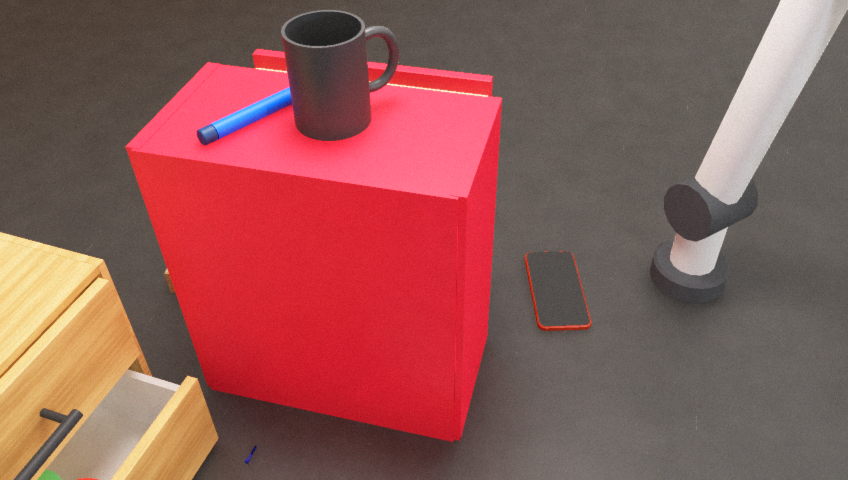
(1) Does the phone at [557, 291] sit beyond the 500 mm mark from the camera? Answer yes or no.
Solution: yes
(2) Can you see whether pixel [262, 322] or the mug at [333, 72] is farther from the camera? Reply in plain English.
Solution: I'd go with pixel [262, 322].
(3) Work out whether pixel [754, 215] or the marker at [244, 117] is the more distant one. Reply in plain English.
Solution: Pixel [754, 215] is further.
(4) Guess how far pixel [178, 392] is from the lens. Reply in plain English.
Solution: 756 mm.
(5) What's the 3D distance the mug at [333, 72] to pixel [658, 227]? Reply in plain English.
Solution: Approximately 661 mm.
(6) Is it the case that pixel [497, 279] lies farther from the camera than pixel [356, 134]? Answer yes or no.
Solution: yes
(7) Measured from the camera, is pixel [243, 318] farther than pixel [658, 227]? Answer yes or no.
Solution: no
